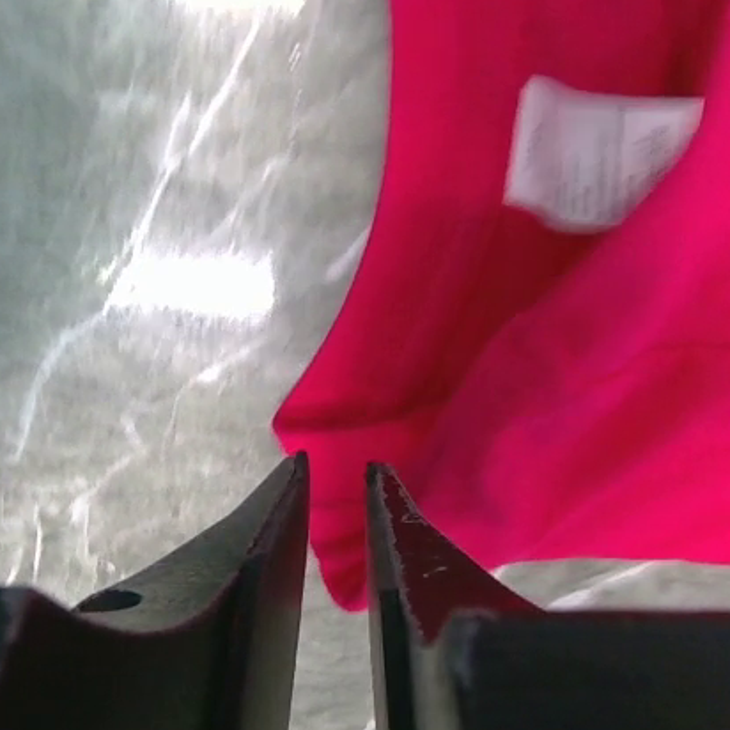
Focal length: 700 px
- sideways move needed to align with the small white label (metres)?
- The left/right gap between the gripper fingers and the small white label measures 0.055 m to the right.
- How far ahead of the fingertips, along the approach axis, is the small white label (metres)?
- Along the tool axis, the small white label sits beyond the tool tip by 0.057 m.
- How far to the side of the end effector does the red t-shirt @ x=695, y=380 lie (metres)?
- The left/right gap between the gripper fingers and the red t-shirt measures 0.087 m to the right.
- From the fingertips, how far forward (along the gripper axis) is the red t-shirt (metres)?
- Looking down the gripper's axis, the fingertips are behind the red t-shirt by 0.030 m.
